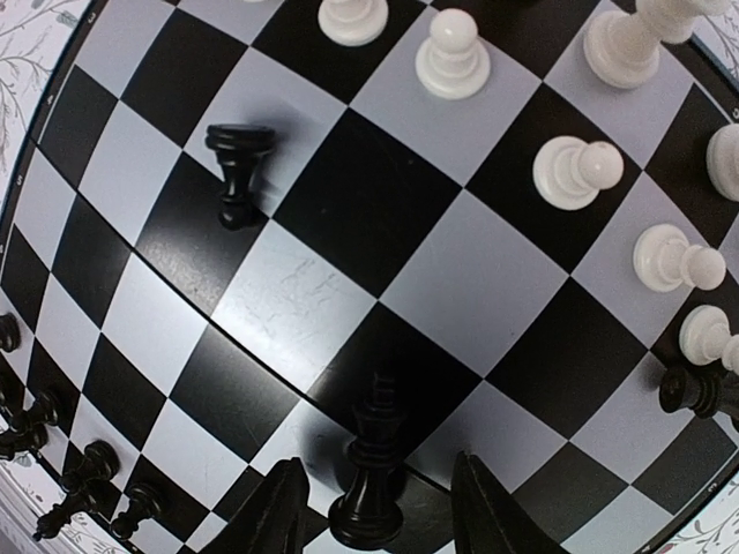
Exercise: find the lateral displacement from the fingertips to the stray black pawn near <239, 144>. Measure in centimeters. Count right as positive. -3
image from the wrist: is it up or down to get on the chessboard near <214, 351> up
Under 20 centimeters from my fingertips to the white pawn near <453, 60>? yes
To get my fingers lined up with the chessboard, which way and how far do I move sideways in centimeters? Positive means right. -4
Estimate the camera's range to the stray black pawn near <239, 144>. Measure in centimeters. 7
What advance is still needed to bring the fingertips level with the chessboard in centimeters? 2
